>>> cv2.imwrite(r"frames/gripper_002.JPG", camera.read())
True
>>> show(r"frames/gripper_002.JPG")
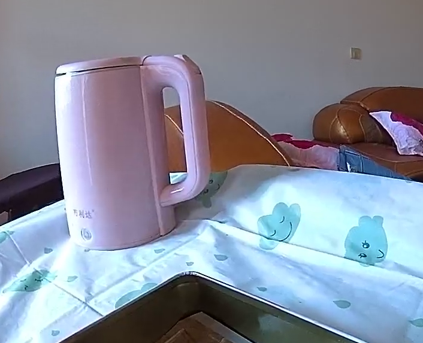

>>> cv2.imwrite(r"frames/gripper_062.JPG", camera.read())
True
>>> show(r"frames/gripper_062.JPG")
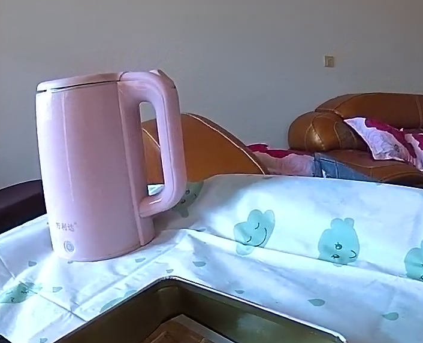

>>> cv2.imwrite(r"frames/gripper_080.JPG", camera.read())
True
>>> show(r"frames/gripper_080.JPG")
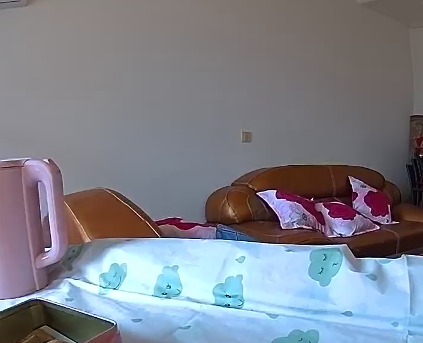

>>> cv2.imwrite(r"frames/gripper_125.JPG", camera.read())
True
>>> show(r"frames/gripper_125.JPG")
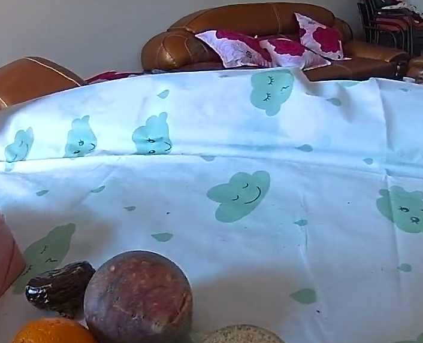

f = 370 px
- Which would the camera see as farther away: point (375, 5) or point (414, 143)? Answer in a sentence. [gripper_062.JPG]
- That would be point (375, 5).
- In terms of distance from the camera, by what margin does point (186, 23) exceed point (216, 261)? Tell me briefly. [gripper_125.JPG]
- Close to 2.29 m.
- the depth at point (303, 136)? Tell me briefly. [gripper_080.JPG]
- About 3.28 m.
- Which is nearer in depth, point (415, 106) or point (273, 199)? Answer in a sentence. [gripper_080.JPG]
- The nearer one is point (273, 199).
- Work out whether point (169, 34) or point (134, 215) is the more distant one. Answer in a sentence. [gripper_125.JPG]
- That would be point (169, 34).
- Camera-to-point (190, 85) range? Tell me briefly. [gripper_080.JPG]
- Looks like 2.77 m.
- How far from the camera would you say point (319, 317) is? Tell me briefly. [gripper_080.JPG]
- About 0.37 m.
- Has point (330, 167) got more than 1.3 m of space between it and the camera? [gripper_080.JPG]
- Yep.
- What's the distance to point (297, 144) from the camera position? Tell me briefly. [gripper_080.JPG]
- Approximately 3.24 m.
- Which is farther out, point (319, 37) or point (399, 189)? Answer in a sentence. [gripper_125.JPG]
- I'd go with point (319, 37).
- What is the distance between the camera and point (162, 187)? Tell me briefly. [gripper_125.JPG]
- Somewhere near 0.30 m.
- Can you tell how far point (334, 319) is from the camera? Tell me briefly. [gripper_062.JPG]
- 0.25 m, roughly.
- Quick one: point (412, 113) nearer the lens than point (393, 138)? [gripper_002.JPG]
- Nope.
